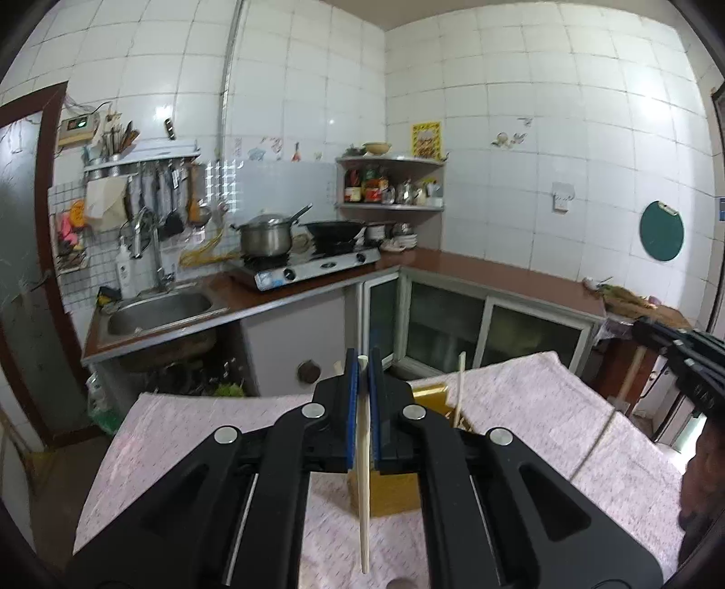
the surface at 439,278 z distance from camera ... 1.42 m.
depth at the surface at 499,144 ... 1.50 m.
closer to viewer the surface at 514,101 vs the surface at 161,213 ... The surface at 161,213.
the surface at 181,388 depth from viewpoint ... 1.05 m.
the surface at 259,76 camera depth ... 1.21 m.
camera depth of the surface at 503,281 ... 1.31 m.
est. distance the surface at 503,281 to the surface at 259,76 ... 1.79 m.
